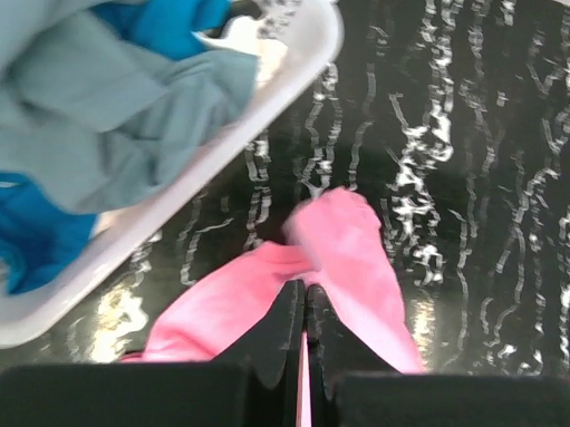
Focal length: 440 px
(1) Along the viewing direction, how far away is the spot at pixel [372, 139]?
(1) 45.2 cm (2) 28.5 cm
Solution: 1
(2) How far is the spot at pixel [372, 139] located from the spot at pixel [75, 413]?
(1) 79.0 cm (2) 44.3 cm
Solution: 2
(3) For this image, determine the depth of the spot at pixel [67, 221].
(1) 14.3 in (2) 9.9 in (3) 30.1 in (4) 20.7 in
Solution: 1
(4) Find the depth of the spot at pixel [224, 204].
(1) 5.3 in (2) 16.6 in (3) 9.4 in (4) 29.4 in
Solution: 2
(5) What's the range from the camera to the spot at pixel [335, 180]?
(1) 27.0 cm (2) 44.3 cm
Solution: 2
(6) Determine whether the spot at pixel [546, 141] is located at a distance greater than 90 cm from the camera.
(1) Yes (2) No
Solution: 2
